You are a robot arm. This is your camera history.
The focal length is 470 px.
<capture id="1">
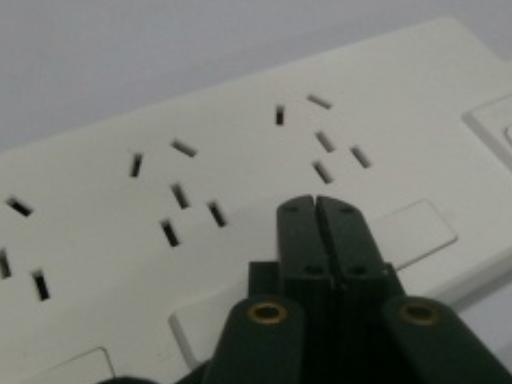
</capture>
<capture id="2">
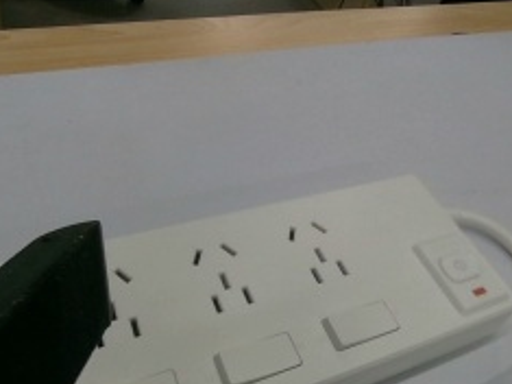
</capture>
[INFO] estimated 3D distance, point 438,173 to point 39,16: 60.8 inches
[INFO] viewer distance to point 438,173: 11.5 inches
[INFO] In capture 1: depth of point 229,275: 4.3 inches
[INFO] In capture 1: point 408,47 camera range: 6.4 inches
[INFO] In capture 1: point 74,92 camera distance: 6.9 inches
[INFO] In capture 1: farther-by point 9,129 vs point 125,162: 1.4 inches
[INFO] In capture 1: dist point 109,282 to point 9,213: 1.3 inches
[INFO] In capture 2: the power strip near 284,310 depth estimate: 7.2 inches
